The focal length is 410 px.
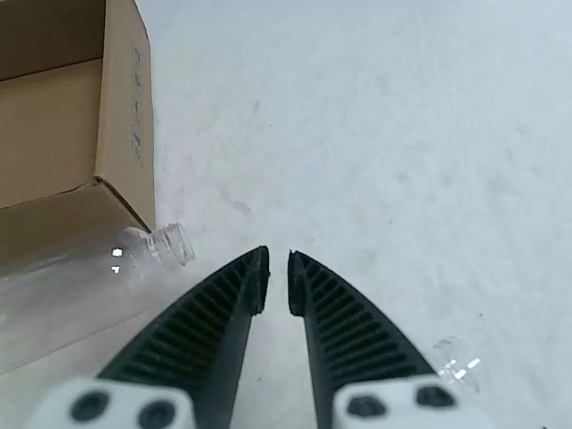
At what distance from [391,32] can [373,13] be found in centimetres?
2.5

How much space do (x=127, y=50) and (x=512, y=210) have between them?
0.686 feet

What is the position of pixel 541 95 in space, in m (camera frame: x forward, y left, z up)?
(0.222, -0.138, 0.065)

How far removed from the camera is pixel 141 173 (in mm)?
199

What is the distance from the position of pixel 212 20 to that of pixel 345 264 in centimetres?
21.9

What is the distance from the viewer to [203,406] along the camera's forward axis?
8.2cm

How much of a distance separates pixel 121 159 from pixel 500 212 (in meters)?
0.17

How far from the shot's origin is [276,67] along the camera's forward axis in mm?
268

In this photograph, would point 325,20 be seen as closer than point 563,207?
No

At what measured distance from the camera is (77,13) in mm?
242

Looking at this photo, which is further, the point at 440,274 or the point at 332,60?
the point at 332,60

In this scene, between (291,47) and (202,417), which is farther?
(291,47)

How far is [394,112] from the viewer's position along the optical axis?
0.23 metres

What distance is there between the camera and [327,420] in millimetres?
81

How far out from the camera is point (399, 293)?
0.576 feet

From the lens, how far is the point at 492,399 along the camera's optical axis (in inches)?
5.82

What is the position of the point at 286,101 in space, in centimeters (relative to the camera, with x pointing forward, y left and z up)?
(24.9, -0.1, 6.8)
